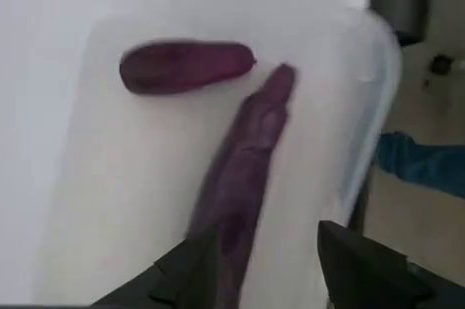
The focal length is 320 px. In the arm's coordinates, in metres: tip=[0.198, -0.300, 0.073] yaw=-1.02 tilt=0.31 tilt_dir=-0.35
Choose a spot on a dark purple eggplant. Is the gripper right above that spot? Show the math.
Dark purple eggplant: at (185, 68)
Where the gripper would land: (223, 196)
Offset right in the picture ~ -0.021 m
Offset up in the picture ~ 0.065 m
Picture right, in the arm's axes = (cos(yaw), sin(yaw)) = (cos(-1.02), sin(-1.02)) = (0.523, -0.852)
Picture up, in the arm's axes = (-sin(yaw), cos(yaw)) = (0.852, 0.523)
Move = offset right * picture right + offset up * picture up = -0.021 * (0.523, -0.852) + 0.065 * (0.852, 0.523) = (0.044, 0.052) m
Target = tip + move = (0.198, -0.300) + (0.044, 0.052) = (0.242, -0.248) m
Distance to move = sqrt(0.044**2 + 0.052**2) = 0.068 m
Lined up (within 0.02 m)? 0.068 >= 0.02, so no
